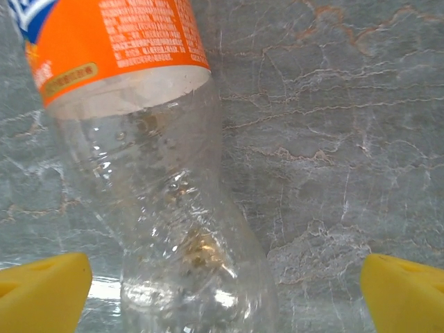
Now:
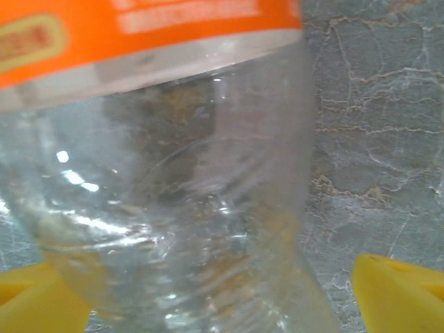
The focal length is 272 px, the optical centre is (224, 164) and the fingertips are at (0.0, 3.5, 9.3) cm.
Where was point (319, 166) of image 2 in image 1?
[277, 141]
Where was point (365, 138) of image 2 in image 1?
[303, 117]
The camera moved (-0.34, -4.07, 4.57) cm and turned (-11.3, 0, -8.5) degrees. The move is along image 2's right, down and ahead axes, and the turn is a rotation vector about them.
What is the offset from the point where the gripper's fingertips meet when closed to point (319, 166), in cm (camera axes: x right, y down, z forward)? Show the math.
Match in image 1: (277, 141)
Lens distortion: small
With the camera's turn undone = (277, 141) rotated by (11.3, 0, 8.5) degrees = (286, 94)
Parallax in y = 94 - 166 = -72 px
Pixels from centre = 94 - 164 = -70 px
Depth = (focal length · move down - pixels from centre · move ahead) / parallax = (272 · (-4.07) - (-70) · 4.57) / (-72) = (-1107.04 - (-319.9)) / (-72) = -787.14 / (-72) = 10.9 cm
Right of the camera = (x - centre x) · depth / focal length = (319 - 224) · 10.9 / 272 = 3.8 cm
Down from the camera = (y - centre y) · depth / focal length = (166 - 164) · 10.9 / 272 = 0.1 cm
Offset = (right, down, depth) - fingertips = (3.8, 0.1, 10.9) - (0.0, 3.5, 9.3) = (3.8, -3.4, 1.6) cm
Between the fingers? no
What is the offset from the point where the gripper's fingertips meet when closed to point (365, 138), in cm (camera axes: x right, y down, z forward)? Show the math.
Match in image 1: (303, 117)
Lens distortion: small
With the camera's turn undone = (303, 117) rotated by (11.3, 0, 8.5) degrees = (318, 72)
Parallax in y = 72 - 138 = -66 px
Pixels from centre = 72 - 164 = -92 px
Depth = (focal length · move down - pixels from centre · move ahead) / parallax = (272 · (-4.07) - (-92) · 4.57) / (-66) = (-1107.04 - (-420.44)) / (-66) = -686.6 / (-66) = 10.4 cm
Right of the camera = (x - centre x) · depth / focal length = (365 - 224) · 10.4 / 272 = 5.4 cm
Down from the camera = (y - centre y) · depth / focal length = (138 - 164) · 10.4 / 272 = -1.0 cm
Offset = (right, down, depth) - fingertips = (5.4, -1.0, 10.4) - (0.0, 3.5, 9.3) = (5.4, -4.5, 1.1) cm
Between the fingers? no
